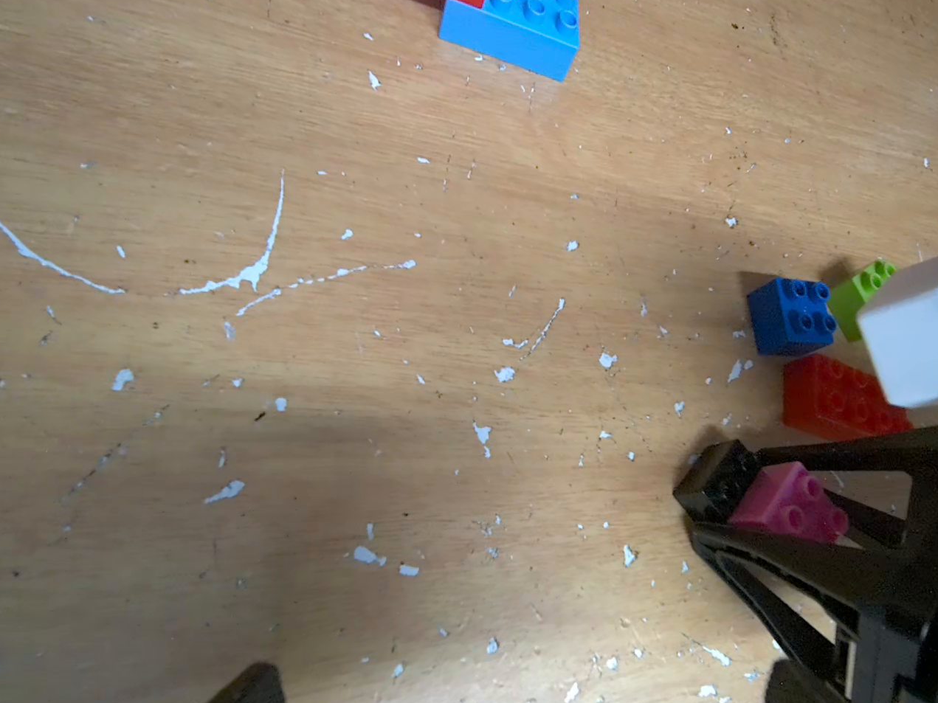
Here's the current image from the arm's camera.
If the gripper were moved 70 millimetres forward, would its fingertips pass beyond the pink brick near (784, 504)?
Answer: no
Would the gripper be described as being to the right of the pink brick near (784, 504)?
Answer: no
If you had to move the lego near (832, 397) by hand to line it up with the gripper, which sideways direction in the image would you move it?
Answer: left
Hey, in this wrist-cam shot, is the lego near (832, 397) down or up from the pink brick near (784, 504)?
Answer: up
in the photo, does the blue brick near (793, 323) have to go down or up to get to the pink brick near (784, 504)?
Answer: down
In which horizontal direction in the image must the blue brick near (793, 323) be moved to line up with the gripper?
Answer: left
